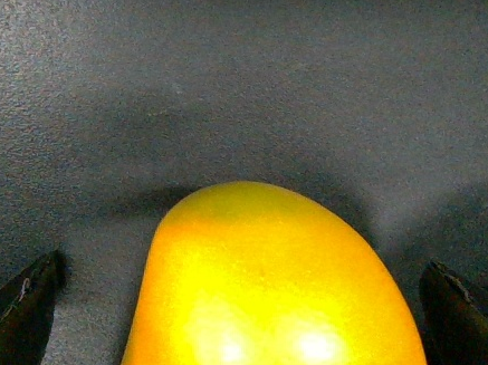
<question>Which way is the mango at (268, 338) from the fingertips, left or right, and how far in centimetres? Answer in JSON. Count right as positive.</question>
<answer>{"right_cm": 0.2}</answer>
